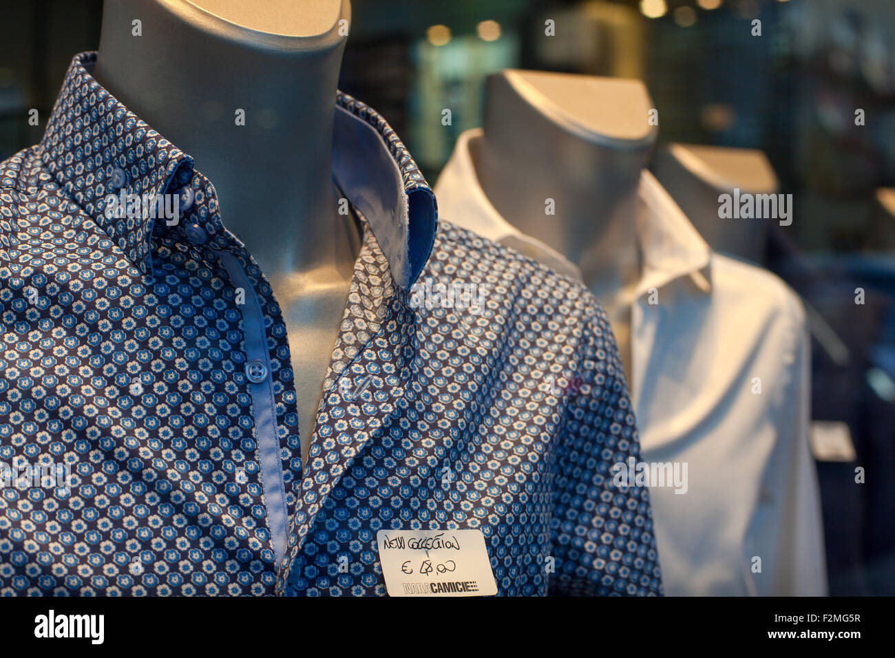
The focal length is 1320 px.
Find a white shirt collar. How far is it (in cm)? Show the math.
Pixel: (653, 225)
Edges: (435, 190), (709, 257)
Span in pixels = sqrt((709 - 435)^2 + (257 - 190)^2) = 282 px
Real span: about 17.6 cm
Distance = focal length * real span / span in pixels = 1320 * 17.6 / 282 = 82.4 cm
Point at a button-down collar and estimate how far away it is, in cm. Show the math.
Pixel: (167, 170)
Edges: (41, 143), (433, 202)
Span in pixels = sqrt((433 - 41)^2 + (202 - 143)^2) = 396 px
Real span: about 18.3 cm
Distance = focal length * real span / span in pixels = 1320 * 18.3 / 396 = 61.0 cm
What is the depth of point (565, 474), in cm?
67.5
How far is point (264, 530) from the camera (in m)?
0.577
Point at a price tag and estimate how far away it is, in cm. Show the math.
Pixel: (436, 563)
Edges: (379, 556), (491, 569)
Span in pixels = sqrt((491 - 379)^2 + (569 - 556)^2) = 113 px
Real span: about 5.1 cm
Distance = focal length * real span / span in pixels = 1320 * 5.1 / 113 = 59.6 cm
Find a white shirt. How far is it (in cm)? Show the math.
Pixel: (703, 398)
Edges: (478, 130), (814, 592)
Span in pixels = sqrt((814 - 478)^2 + (592 - 130)^2) = 571 px
Real span: about 35.6 cm
Distance = focal length * real span / span in pixels = 1320 * 35.6 / 571 = 82.3 cm
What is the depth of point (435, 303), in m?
0.650
